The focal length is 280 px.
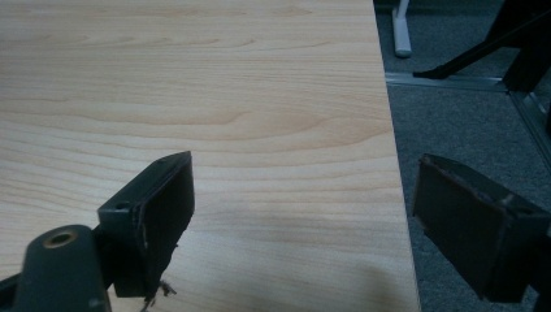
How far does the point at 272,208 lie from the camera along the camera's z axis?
137 mm

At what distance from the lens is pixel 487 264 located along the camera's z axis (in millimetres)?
65

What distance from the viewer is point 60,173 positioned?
0.520ft

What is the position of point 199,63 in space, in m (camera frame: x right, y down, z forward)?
(-0.061, -0.075, 0.230)

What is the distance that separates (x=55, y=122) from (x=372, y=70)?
226mm

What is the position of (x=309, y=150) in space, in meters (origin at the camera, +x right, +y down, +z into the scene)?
(0.020, -0.003, 0.160)

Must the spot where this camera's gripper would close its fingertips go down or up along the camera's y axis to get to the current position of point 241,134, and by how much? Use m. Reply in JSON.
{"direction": "up", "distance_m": 0.019}

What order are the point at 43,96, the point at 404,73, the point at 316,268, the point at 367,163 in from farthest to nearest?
1. the point at 404,73
2. the point at 43,96
3. the point at 367,163
4. the point at 316,268

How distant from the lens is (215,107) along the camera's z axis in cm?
19.0

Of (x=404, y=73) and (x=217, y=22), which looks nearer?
(x=217, y=22)

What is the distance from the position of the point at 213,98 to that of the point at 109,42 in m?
0.148

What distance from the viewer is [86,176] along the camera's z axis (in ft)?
0.514

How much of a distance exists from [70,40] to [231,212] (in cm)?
26.3

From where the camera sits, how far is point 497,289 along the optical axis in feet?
0.215

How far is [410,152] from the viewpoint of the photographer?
3.107 ft

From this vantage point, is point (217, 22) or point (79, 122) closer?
point (79, 122)

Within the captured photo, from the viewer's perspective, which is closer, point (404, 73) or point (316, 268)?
point (316, 268)

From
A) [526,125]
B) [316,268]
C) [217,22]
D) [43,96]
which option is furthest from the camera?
[526,125]

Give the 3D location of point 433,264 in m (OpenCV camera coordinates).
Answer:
(0.398, 0.274, 0.704)

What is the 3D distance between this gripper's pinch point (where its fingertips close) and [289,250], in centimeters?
3.6

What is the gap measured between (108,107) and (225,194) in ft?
0.392

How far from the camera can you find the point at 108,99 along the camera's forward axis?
0.669ft

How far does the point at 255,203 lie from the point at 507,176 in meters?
1.034

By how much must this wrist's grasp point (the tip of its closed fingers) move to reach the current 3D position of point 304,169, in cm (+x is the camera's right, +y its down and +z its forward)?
(0.7, 0.1, 3.9)

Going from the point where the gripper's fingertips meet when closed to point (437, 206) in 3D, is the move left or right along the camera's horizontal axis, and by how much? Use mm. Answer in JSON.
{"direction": "right", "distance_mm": 39}

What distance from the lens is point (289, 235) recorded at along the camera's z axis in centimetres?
12.7

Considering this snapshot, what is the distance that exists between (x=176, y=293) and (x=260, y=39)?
0.694ft
